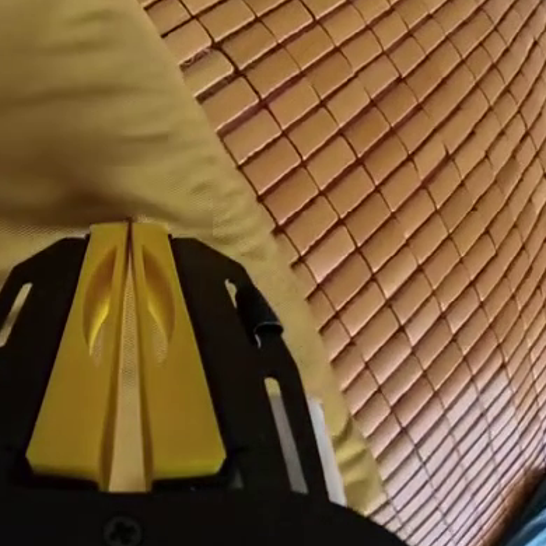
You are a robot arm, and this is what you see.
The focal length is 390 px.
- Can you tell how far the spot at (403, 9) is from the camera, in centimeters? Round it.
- 31 cm or so.
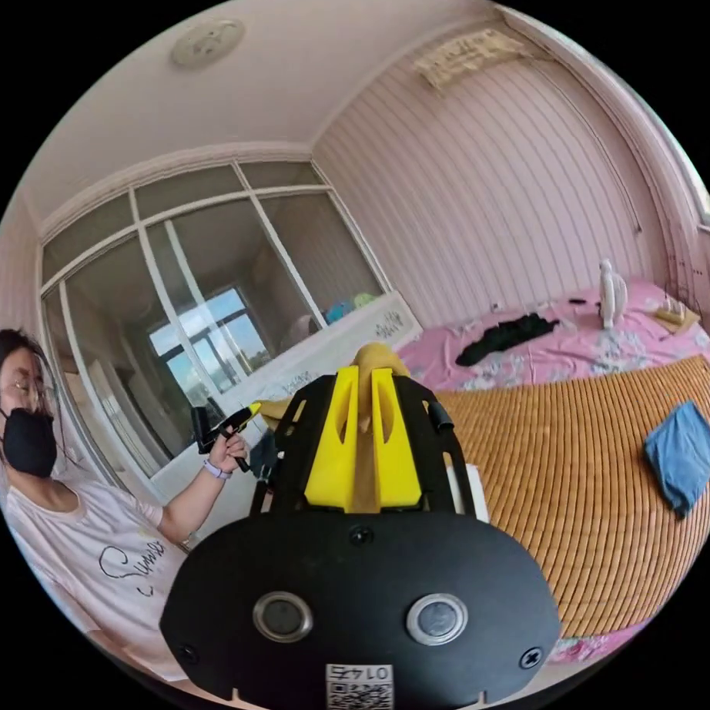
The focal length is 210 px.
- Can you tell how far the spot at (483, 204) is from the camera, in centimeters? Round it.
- 134 cm or so.
